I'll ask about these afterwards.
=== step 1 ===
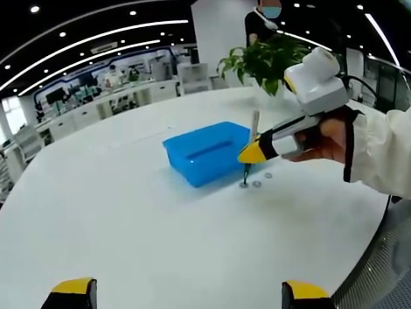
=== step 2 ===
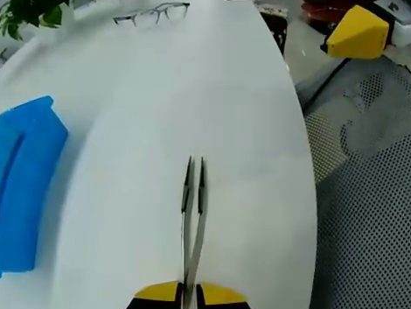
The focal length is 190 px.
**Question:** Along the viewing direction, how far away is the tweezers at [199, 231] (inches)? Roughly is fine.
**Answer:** 5

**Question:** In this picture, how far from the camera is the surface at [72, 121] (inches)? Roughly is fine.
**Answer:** 7

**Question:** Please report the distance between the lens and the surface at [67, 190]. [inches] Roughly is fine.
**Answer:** 5

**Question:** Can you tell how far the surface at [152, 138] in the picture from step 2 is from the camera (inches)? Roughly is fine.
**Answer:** 6

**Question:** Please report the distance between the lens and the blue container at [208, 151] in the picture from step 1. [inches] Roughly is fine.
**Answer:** 16

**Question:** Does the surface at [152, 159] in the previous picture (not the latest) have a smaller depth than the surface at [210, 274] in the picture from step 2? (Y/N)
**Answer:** N

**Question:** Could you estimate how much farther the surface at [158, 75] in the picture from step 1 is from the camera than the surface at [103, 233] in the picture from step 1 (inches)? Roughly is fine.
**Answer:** 111

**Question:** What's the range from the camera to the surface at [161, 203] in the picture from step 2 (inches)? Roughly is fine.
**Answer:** 5

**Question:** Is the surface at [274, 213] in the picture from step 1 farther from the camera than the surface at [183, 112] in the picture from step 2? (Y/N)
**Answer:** Y

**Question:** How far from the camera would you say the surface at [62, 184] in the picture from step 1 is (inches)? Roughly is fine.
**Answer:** 15

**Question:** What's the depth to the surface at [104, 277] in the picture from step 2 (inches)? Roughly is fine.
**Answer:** 4

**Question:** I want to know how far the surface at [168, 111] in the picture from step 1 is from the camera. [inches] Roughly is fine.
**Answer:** 32

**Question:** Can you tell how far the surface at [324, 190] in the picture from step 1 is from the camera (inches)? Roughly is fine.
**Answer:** 11

